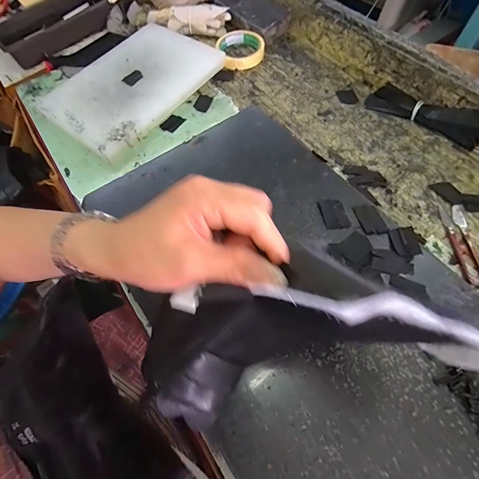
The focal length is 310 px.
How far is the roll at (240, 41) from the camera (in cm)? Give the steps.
Endpoints: (215, 45), (265, 45)
True size ≈ 9.8 cm
Apparent size = 265 − 215 = 50 px
Distance = focal length × true size / apparent size = 310 × 9.8 / 50 = 60.8 cm
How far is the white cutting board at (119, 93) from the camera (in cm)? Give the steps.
Endpoints: (70, 136), (189, 37)
True size ≈ 28.7 cm
Apparent size = √((189 − 70)² + (136 − 37)²) = 155 px
Distance = focal length × true size / apparent size = 310 × 28.7 / 155 = 57.4 cm
